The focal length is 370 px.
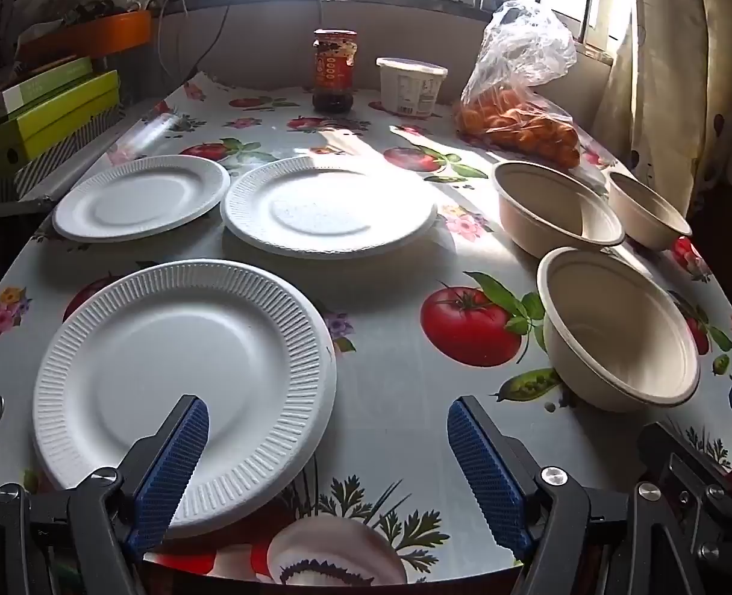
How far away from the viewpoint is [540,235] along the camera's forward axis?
25.3 centimetres

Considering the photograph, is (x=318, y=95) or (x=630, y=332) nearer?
(x=630, y=332)

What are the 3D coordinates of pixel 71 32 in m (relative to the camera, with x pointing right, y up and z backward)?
(-0.517, 0.501, -0.379)

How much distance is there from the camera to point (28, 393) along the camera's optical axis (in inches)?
5.88

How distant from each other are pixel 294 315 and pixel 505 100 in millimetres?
501

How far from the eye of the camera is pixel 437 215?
1.058ft

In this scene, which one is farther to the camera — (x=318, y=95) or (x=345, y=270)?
(x=318, y=95)

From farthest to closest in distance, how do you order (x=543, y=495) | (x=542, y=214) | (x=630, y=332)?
1. (x=542, y=214)
2. (x=630, y=332)
3. (x=543, y=495)

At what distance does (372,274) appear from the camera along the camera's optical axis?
25.6cm

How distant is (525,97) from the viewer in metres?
0.493

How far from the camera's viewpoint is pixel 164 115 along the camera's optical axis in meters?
0.449

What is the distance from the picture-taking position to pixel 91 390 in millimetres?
161

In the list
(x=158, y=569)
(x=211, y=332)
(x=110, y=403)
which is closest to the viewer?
(x=158, y=569)

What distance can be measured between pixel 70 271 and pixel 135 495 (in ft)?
0.864

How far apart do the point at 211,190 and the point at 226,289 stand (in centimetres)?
14.9

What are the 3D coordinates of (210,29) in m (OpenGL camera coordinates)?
(-0.307, 0.572, -0.579)

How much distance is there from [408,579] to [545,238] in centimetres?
23.6

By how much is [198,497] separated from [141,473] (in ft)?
0.270

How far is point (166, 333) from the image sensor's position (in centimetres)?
19.6

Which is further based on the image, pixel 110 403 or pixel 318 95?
pixel 318 95

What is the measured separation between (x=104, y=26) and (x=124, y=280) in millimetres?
604

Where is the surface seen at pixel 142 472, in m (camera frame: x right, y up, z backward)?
(-0.048, -0.039, -0.064)

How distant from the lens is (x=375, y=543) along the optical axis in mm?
132
